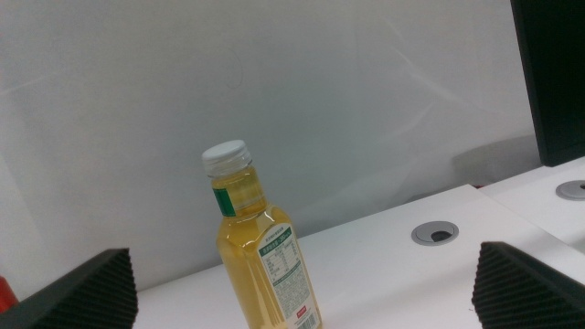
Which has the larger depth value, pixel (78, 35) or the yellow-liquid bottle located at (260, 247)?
pixel (78, 35)

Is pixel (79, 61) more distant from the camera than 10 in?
yes

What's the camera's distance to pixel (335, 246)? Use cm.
approximately 55.1 cm

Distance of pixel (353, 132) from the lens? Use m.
approximately 0.604 m

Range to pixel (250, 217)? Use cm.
approximately 34.7 cm

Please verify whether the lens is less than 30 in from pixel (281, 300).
yes

